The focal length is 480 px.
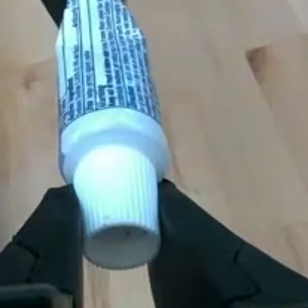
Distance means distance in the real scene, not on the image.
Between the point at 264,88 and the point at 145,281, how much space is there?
0.507ft

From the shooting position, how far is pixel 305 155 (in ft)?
1.055

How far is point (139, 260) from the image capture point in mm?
94

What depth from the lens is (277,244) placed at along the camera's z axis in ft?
0.978

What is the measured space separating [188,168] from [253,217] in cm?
5.1

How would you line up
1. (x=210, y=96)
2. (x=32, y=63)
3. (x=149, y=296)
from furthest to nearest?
(x=32, y=63) → (x=210, y=96) → (x=149, y=296)

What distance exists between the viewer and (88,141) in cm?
9.7

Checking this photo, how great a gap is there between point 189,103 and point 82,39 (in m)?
0.237

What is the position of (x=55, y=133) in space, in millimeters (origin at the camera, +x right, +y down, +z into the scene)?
(-73, -15, 350)

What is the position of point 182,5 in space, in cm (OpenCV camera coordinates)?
(2.2, -12.1, 39.3)

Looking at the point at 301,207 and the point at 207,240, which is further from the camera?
the point at 301,207

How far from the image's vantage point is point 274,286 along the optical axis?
2.62 inches

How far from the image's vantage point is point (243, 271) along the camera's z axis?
2.77 inches

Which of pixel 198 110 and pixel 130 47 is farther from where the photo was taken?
pixel 198 110

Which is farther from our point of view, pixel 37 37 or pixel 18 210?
pixel 37 37

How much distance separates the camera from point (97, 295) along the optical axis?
294mm

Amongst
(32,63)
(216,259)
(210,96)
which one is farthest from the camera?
(32,63)

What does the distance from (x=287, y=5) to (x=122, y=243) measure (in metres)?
0.334

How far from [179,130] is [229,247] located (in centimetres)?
26.4

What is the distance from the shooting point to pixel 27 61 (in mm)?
385

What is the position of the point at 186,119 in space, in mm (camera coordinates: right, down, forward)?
(21, -24, 344)

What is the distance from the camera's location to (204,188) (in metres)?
0.319

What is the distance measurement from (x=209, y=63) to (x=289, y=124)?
0.241 feet
